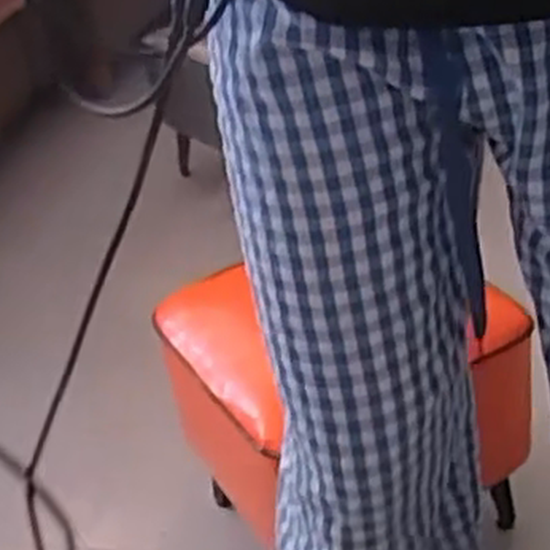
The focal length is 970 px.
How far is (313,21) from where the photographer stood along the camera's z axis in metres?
0.439

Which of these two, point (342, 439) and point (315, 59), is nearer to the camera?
point (315, 59)

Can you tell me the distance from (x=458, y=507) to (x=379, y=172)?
0.310m

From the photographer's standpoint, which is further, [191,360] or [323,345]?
[191,360]

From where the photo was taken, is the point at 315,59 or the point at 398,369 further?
the point at 398,369

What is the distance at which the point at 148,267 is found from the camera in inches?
69.30

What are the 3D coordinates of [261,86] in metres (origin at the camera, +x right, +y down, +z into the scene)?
(-0.007, -0.091, 0.468)

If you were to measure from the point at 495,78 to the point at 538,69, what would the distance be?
0.023 metres

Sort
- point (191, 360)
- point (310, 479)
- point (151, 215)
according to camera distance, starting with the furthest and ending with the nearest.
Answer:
1. point (151, 215)
2. point (191, 360)
3. point (310, 479)

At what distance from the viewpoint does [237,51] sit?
1.546 ft

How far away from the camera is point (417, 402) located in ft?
1.796

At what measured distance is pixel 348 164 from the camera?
1.571 ft

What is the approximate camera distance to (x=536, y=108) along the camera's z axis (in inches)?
17.96

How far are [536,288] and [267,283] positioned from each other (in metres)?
0.156

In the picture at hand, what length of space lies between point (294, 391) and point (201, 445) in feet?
1.571

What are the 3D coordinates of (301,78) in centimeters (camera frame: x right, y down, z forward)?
(1.3, -9.4, 46.3)

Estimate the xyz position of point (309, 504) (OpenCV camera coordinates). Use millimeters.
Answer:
(21, 138, 600)

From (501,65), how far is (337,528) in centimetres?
29.0

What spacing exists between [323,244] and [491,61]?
4.88 inches

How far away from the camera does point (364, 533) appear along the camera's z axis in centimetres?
58.3

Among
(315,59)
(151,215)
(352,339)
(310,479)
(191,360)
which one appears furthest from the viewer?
(151,215)

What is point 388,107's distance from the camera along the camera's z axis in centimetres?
47.3

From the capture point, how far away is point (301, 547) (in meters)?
0.632
